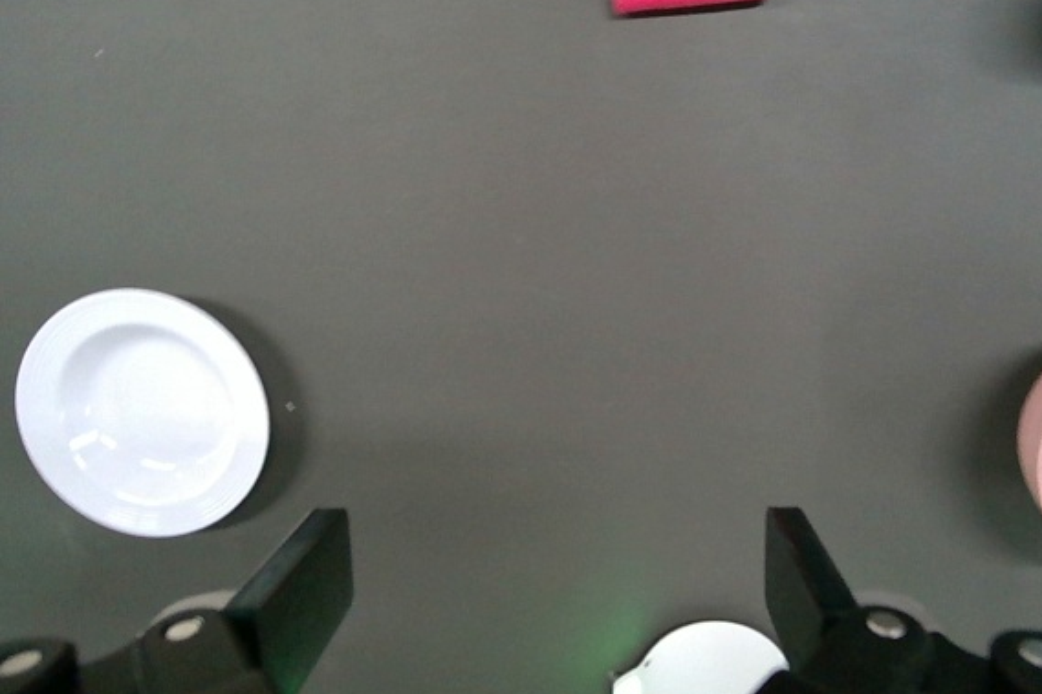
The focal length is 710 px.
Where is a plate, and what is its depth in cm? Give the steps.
Location: (140, 394)
Opposite edges: (49, 319), (235, 505)
Size in the image = sqrt((235 - 49)**2 + (505 - 319)**2) = 263 px
True size ~ 22.1 cm
Depth = focal length * true size / size in the image = 710 * 22.1 / 263 = 59.7 cm
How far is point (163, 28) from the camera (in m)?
0.579
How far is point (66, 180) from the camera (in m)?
0.607
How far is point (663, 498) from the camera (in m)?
0.625
